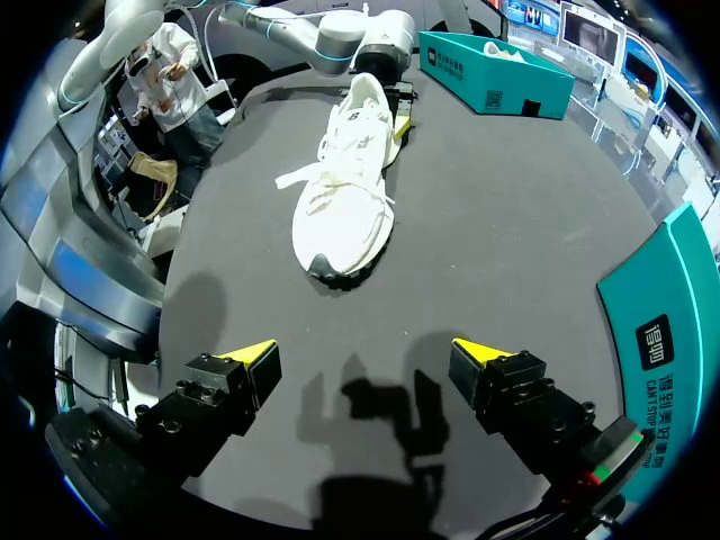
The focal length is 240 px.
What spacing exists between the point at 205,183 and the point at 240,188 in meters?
0.125

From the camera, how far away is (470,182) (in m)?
0.301

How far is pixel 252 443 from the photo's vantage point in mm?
173

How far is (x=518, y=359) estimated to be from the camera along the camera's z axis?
0.072 meters

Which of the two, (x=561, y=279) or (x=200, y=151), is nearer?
(x=561, y=279)

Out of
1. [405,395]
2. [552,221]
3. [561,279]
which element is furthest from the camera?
[552,221]

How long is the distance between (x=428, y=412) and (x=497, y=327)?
0.106m

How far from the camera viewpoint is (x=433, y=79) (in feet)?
1.700

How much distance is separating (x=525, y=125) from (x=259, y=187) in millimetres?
552

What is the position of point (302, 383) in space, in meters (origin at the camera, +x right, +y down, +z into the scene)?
(-0.061, 0.121, 0.205)

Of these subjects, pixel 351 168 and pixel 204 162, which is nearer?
pixel 351 168

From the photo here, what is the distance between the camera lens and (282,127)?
0.455 metres

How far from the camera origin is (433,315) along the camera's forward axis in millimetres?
222

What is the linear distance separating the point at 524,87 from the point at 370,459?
26.15 inches

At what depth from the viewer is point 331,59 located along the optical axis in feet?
1.272

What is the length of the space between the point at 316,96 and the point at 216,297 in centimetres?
56.1

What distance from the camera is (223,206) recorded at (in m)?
0.351

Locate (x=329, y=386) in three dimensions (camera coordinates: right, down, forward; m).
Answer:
(-0.034, 0.121, 0.201)

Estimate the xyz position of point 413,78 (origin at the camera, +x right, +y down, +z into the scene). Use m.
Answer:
(0.138, -0.516, 0.530)

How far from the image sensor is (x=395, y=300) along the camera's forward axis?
23.5cm

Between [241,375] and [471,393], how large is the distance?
0.091m

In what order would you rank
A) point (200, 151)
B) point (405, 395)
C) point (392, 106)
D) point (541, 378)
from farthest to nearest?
point (200, 151) > point (392, 106) > point (405, 395) > point (541, 378)

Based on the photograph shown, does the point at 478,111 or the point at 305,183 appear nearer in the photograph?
the point at 305,183
